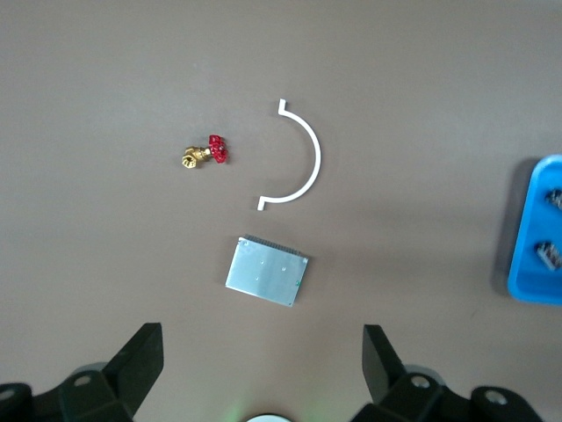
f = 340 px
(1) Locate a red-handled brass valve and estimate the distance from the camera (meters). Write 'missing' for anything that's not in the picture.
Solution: column 206, row 154, 0.60 m
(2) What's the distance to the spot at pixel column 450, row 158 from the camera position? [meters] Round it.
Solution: 0.61 m
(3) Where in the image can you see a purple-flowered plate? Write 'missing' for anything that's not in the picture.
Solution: missing
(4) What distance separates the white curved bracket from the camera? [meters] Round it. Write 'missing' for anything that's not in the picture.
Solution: 0.60 m
